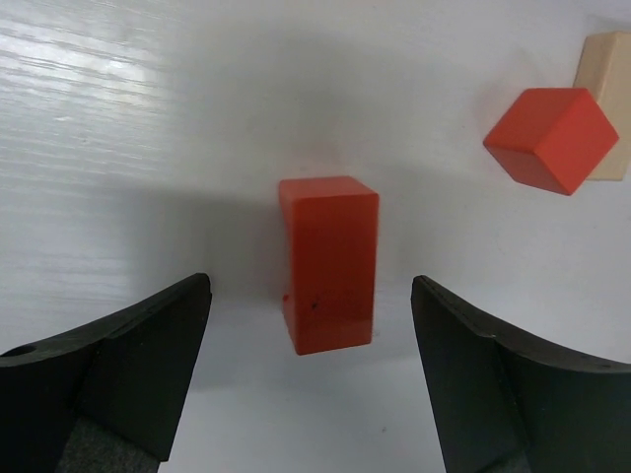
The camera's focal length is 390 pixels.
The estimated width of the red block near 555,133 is 0.04 m.
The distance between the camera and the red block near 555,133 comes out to 0.14 m.
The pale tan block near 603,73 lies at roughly 0.16 m from the camera.
